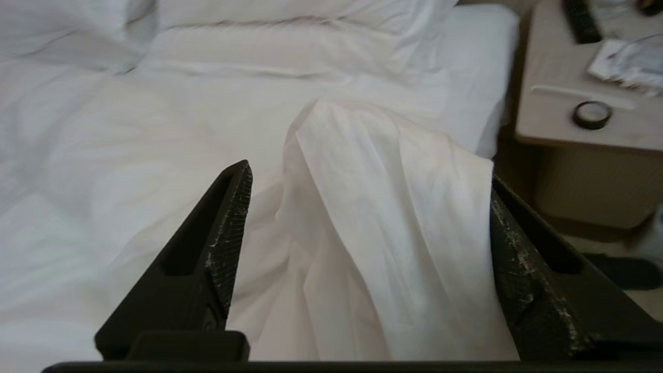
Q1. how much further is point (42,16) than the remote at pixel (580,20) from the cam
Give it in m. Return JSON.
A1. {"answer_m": 0.190}

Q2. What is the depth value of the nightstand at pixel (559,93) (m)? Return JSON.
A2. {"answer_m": 0.659}

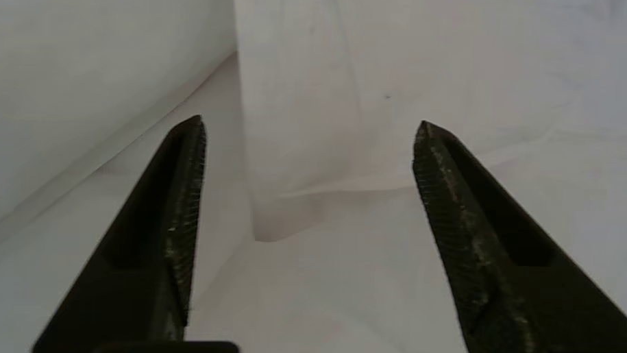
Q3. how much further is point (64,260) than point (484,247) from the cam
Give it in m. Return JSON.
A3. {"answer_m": 0.147}

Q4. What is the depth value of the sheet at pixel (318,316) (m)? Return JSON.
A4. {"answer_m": 0.229}

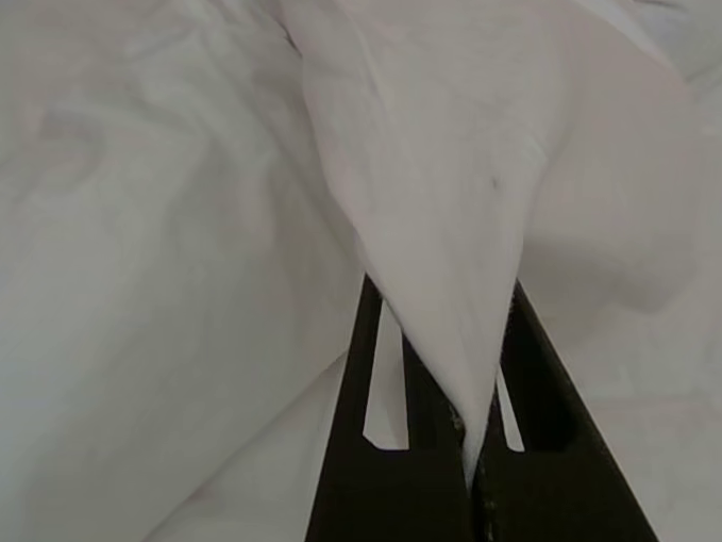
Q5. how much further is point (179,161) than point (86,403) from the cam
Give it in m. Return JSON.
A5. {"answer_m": 0.082}

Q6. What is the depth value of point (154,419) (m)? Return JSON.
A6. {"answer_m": 0.375}

